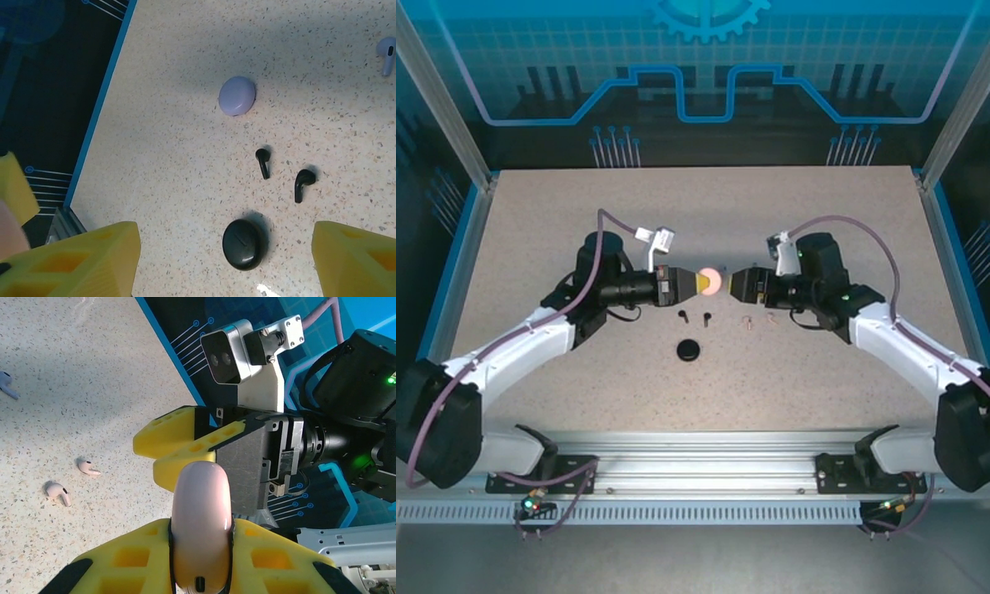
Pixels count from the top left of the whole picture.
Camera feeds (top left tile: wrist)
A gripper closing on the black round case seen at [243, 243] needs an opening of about 4.6 centimeters.
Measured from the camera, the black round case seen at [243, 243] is 26.0 centimeters away.
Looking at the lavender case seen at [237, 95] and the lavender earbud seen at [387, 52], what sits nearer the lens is the lavender earbud.
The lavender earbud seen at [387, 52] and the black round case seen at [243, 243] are 21.1 centimeters apart.
